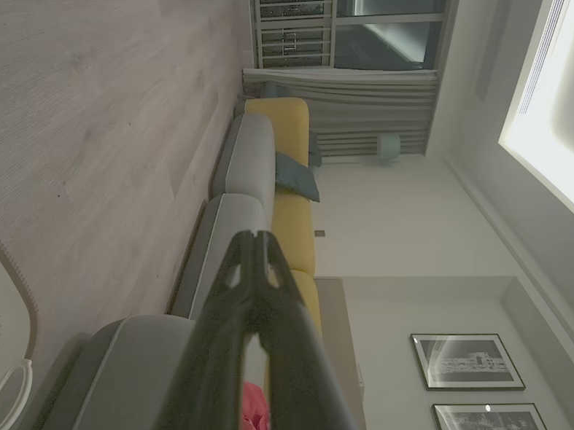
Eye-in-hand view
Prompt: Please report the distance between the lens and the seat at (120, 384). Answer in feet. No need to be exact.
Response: Around 2 ft.

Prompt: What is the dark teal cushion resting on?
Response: The dark teal cushion is resting on the sofa.

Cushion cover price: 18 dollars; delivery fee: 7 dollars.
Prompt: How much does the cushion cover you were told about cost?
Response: 18 dollars

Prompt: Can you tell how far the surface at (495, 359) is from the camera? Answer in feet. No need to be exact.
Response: Around 9 ft.

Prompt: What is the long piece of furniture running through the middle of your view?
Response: A grey and yellow sofa

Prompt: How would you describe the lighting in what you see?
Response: The scene is rather dim and muted, with a bright ceiling light area at the upper right.

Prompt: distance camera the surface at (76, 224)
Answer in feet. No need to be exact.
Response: Around 3 ft.

